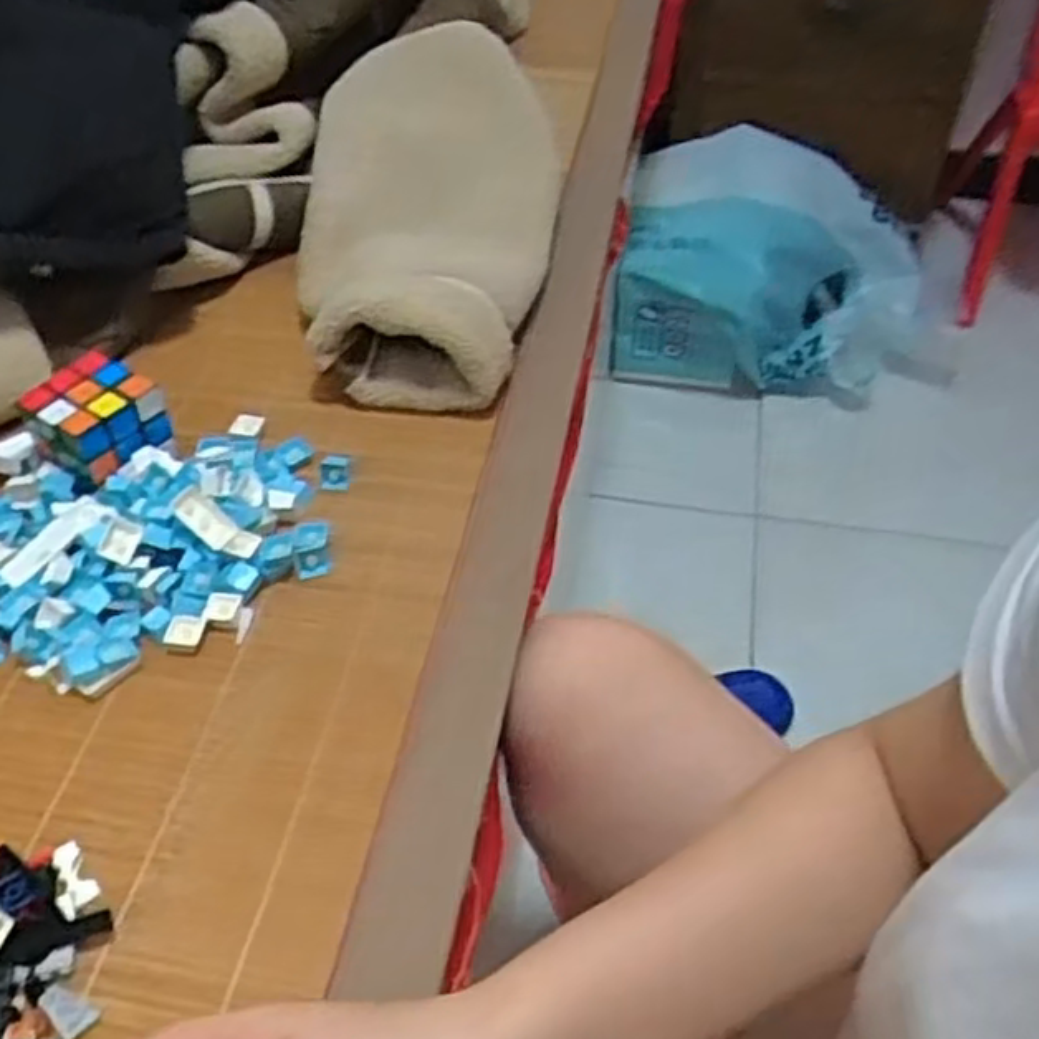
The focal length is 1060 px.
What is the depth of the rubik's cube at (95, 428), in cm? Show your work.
Edges: (41, 452), (153, 382)
Physical span ≈ 7.9 cm
Apparent span = √((153 - 41)² + (452 - 382)²) = 132 px
Distance = focal length · physical span / apparent span = 1060 · 7.9 / 132 = 63.4 cm
